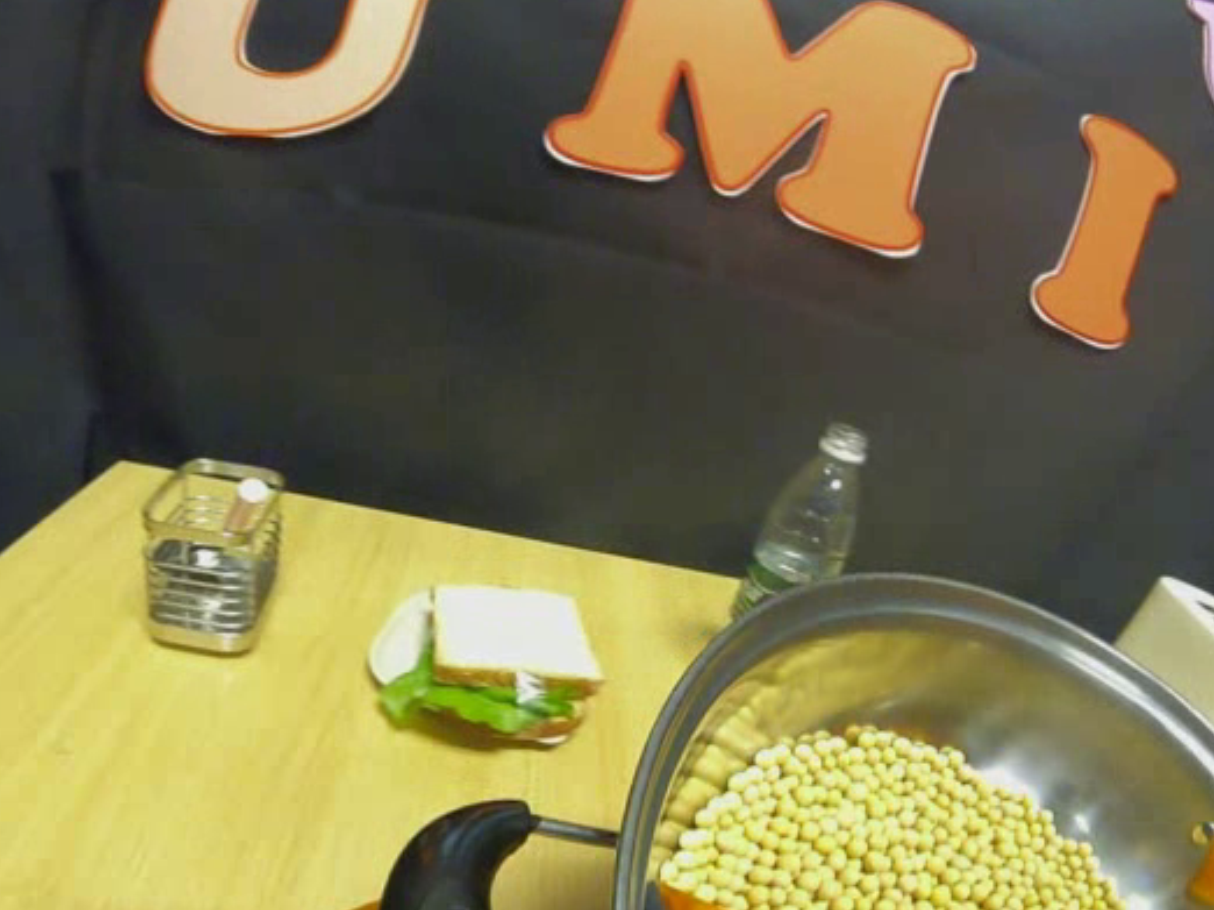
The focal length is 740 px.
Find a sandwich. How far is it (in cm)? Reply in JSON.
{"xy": [484, 662], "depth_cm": 44.1}
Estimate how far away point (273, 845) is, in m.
0.331
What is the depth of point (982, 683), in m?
0.227
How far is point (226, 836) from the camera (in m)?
0.326
